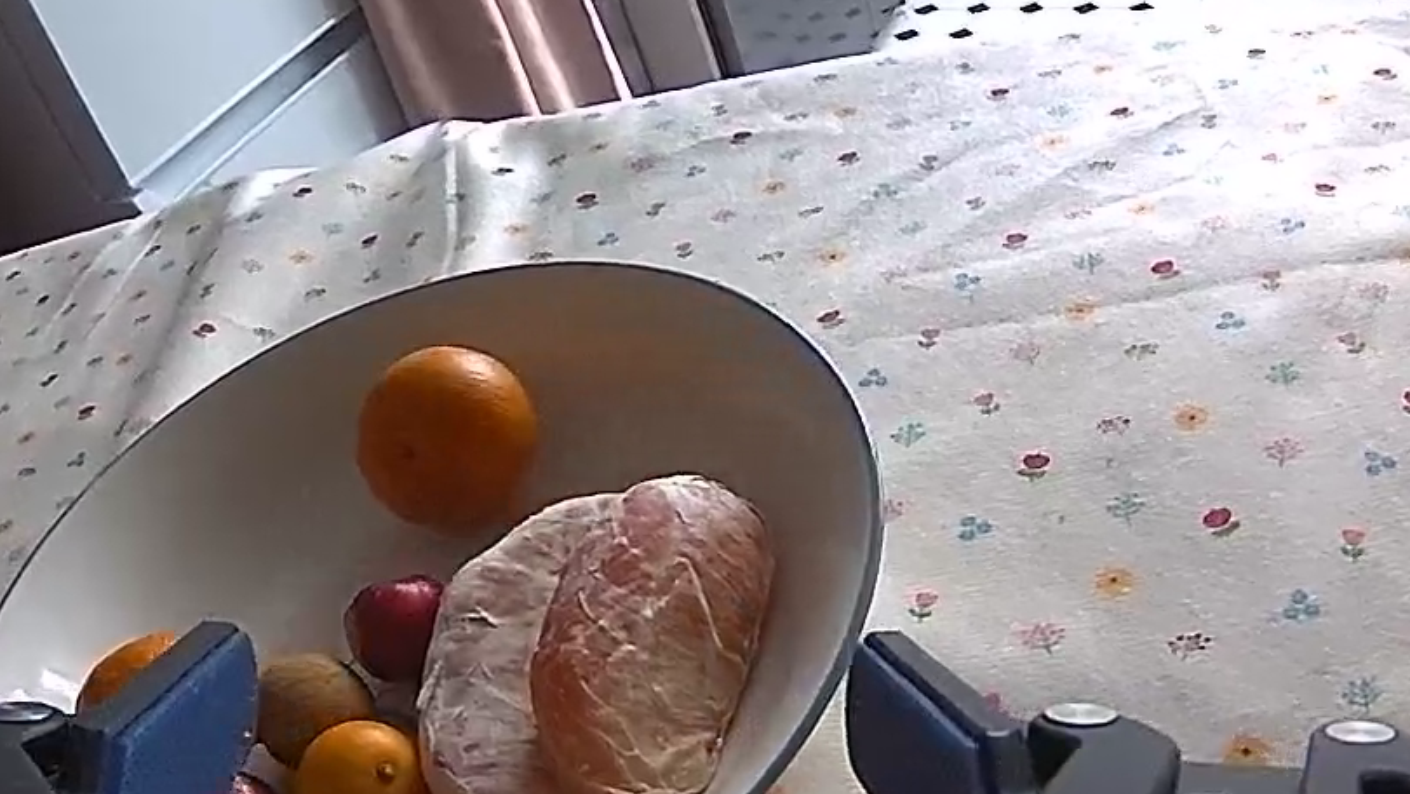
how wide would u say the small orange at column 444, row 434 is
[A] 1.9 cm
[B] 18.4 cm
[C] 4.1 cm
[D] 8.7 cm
[C] 4.1 cm
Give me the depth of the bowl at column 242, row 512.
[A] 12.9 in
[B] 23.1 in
[A] 12.9 in
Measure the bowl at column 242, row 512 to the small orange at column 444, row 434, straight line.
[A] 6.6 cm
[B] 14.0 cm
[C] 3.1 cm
[A] 6.6 cm
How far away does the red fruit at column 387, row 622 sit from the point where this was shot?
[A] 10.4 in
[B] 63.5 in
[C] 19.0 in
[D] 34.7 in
[A] 10.4 in
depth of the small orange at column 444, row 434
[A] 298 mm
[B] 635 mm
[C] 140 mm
[A] 298 mm
